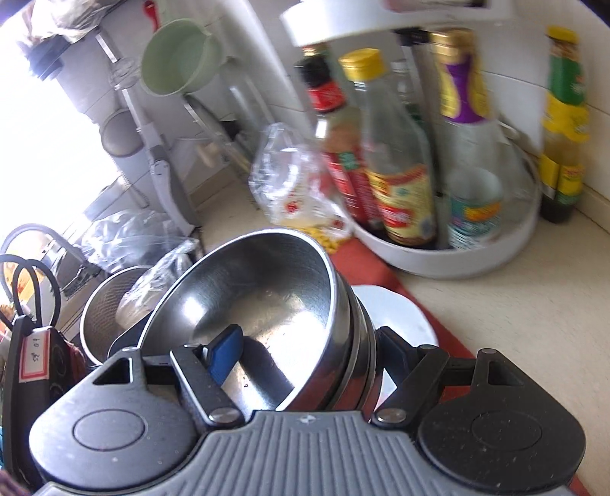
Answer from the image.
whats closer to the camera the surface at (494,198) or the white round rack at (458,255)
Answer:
the surface at (494,198)
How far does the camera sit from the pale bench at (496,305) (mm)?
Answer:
approximately 269 mm
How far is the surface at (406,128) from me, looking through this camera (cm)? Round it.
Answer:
approximately 22 cm
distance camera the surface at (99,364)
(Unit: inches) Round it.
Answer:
approximately 14 in
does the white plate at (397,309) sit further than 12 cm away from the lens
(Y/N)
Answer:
Y
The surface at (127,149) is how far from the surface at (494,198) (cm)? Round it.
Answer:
approximately 68 cm
